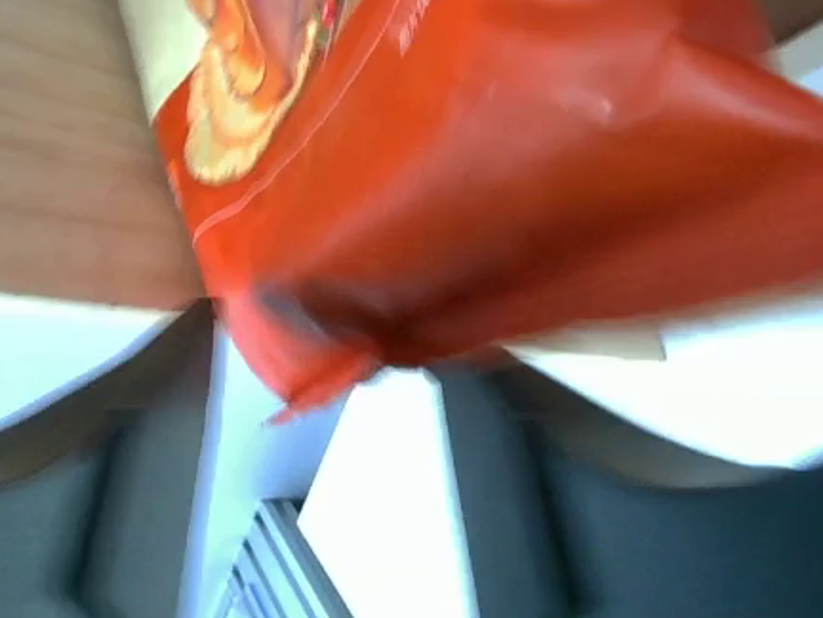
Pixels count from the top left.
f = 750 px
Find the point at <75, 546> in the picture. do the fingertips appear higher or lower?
Higher.
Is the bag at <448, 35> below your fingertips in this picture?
No.
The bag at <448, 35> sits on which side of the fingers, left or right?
Right.
